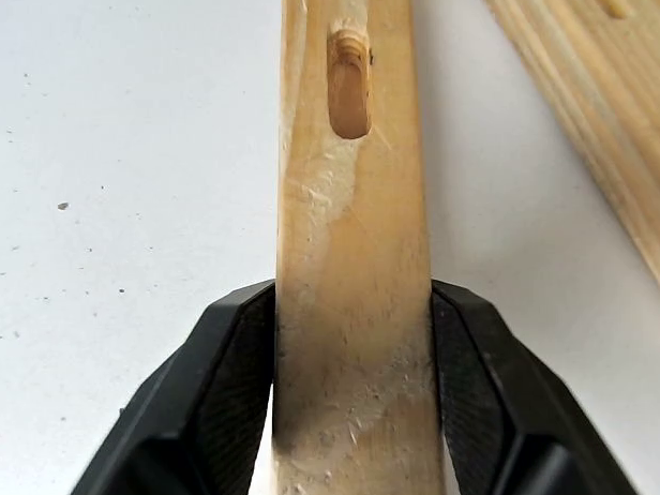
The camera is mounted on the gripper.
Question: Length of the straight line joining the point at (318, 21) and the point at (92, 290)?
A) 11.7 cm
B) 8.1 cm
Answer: A

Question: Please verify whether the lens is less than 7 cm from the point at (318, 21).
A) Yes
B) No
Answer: B

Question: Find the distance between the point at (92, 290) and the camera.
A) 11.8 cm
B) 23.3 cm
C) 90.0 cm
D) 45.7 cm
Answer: A

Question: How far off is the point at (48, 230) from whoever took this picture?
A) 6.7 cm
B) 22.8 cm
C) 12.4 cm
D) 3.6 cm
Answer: C

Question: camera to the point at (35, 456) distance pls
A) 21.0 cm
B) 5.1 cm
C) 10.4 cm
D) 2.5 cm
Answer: C

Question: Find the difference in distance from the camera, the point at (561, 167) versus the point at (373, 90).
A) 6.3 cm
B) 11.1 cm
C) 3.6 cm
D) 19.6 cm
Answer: C

